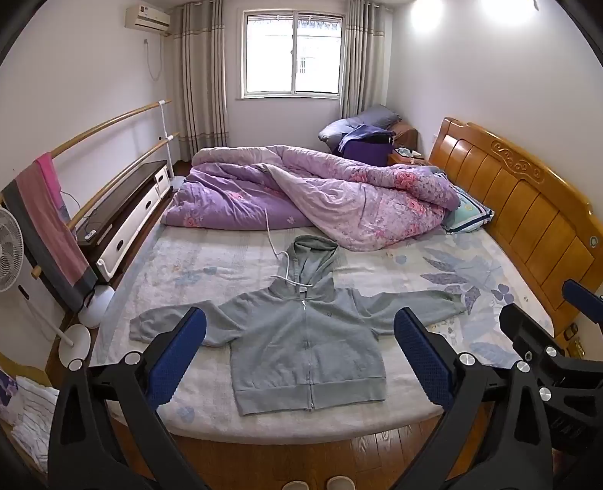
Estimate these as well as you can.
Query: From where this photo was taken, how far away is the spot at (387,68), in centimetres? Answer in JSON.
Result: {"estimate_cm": 242.5}
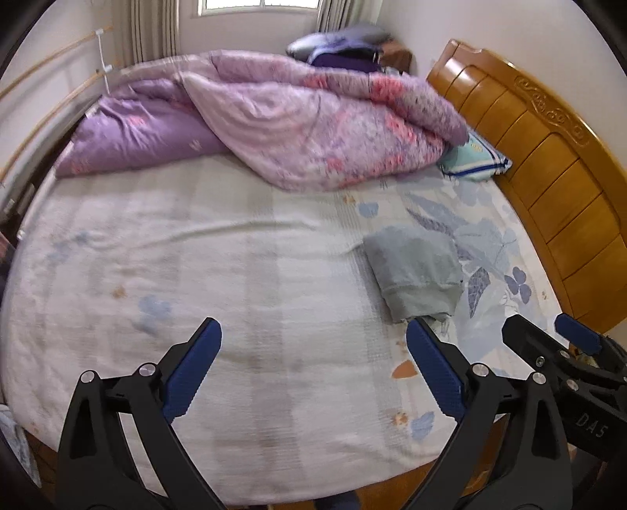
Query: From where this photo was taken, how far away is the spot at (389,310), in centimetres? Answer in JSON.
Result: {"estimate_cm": 48.4}
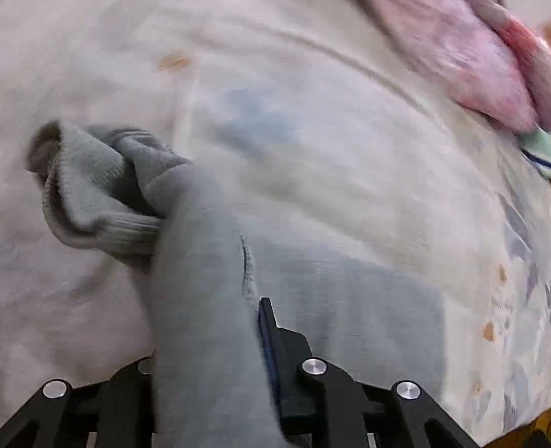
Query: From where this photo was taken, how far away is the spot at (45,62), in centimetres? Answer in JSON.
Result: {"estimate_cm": 19.7}
